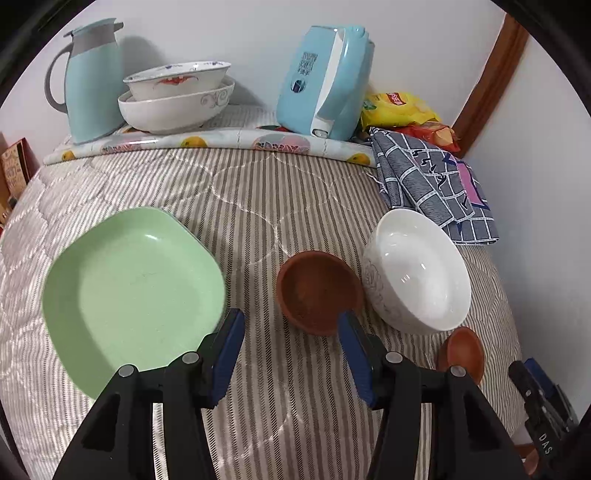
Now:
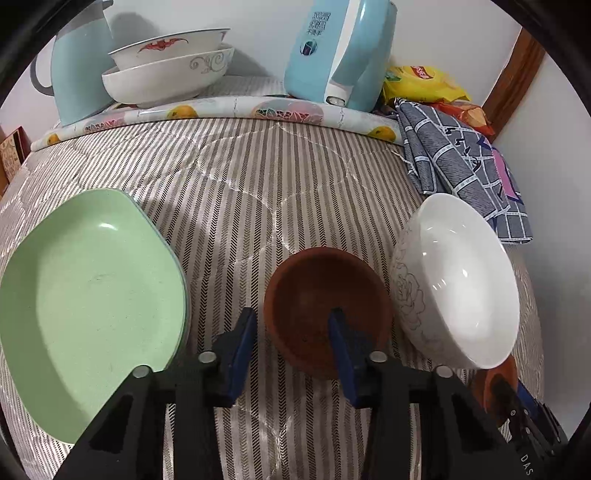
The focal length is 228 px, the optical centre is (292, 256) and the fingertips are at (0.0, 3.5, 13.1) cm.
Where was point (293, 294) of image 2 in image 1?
[293, 284]
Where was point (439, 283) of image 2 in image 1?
[402, 277]
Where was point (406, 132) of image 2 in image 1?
[378, 157]
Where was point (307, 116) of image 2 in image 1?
[297, 147]
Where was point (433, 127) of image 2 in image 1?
[400, 152]
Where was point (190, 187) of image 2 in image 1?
[209, 207]
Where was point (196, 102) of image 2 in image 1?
[206, 134]
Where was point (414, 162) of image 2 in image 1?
[384, 182]
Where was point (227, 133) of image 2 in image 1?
[233, 162]
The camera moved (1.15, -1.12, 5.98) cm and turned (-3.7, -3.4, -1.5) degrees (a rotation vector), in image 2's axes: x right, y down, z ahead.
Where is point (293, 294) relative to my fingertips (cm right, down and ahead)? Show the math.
In image 1: (293, 284)
Lens distortion: small
Without the rotation = (293, 284) rotated by (3.7, 3.4, 1.5) degrees = (306, 269)
Parallax in y = 269 - 294 = -25 px
Pixels from centre = 269 - 256 = 13 px
Depth = (focal length * move down - pixels from centre * move ahead) / parallax = (228 * (-1.12) - 13 * 5.98) / (-25) = (-255.36 - 77.74) / (-25) = -333.1 / (-25) = 13.3 cm
Right of the camera = (x - centre x) * depth / focal length = (293 - 292) * 13.3 / 228 = 0.1 cm
Down from the camera = (y - centre y) * depth / focal length = (294 - 256) * 13.3 / 228 = 2.2 cm
Offset = (right, down, depth) - fingertips = (0.1, 2.2, 13.3) - (0.0, 3.5, 13.1) = (0.1, -1.3, 0.2) cm
Would the fingertips close on that exact spot? maybe
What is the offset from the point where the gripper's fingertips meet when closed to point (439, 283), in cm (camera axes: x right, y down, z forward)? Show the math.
In image 1: (402, 277)
Lens distortion: too large to triangulate
Depth ~ 15.3 cm
Right of the camera ~ 11.8 cm
Down from the camera ~ 2.1 cm
Offset = (right, down, depth) - fingertips = (11.8, 2.1, 15.3) - (0.0, 3.5, 13.1) = (11.8, -1.4, 2.2) cm
Would the fingertips close on that exact spot? no
